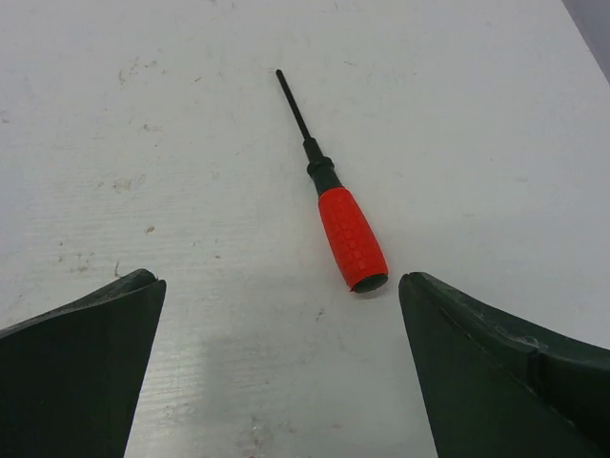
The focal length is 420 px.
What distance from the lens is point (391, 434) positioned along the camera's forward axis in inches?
7.51

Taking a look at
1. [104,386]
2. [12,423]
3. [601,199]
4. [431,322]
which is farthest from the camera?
[601,199]

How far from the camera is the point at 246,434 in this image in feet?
0.615

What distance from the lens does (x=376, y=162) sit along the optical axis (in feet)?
0.844

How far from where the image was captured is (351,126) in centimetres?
26.9

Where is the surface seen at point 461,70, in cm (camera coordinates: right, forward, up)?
(11.1, 29.5, 11.2)

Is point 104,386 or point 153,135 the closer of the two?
point 104,386

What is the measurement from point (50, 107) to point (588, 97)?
1.194 feet

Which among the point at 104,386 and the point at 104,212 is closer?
the point at 104,386

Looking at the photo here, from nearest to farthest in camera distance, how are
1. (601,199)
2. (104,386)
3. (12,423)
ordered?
(12,423)
(104,386)
(601,199)

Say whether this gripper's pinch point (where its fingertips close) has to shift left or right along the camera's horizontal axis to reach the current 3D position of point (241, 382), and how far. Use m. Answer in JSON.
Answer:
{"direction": "left", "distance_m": 0.022}

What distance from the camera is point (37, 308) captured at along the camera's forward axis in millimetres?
208

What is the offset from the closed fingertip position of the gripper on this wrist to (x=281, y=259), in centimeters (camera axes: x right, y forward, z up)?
(-0.4, 7.7, 0.2)

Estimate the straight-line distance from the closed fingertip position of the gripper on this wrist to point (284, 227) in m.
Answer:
0.088

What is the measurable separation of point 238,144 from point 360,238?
10.2 centimetres

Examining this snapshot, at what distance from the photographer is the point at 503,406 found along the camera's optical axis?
0.274 ft

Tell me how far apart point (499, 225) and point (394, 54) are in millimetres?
144

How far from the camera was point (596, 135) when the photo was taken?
274 millimetres

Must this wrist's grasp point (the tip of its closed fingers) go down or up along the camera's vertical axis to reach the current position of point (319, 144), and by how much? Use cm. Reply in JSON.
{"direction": "up", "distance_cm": 7.1}

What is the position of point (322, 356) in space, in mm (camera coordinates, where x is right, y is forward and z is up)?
(8, 205, -63)

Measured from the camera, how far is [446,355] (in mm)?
112

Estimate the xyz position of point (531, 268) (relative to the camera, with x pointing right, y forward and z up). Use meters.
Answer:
(0.124, 0.231, -0.022)

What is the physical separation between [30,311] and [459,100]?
289mm

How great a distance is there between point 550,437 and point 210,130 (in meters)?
0.240

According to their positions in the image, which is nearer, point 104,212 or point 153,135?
point 104,212

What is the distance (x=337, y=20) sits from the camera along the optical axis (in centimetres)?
31.3

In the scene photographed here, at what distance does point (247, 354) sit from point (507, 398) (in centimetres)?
14.2
